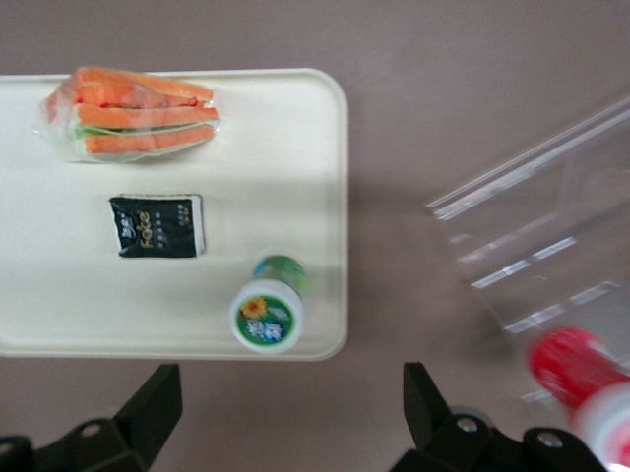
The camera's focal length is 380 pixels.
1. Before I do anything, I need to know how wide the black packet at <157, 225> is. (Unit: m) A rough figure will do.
0.07
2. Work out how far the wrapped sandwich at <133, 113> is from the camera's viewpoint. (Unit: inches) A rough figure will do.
10
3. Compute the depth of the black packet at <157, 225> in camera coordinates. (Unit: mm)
323
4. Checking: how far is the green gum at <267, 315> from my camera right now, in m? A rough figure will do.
0.28
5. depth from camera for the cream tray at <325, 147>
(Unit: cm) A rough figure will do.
33
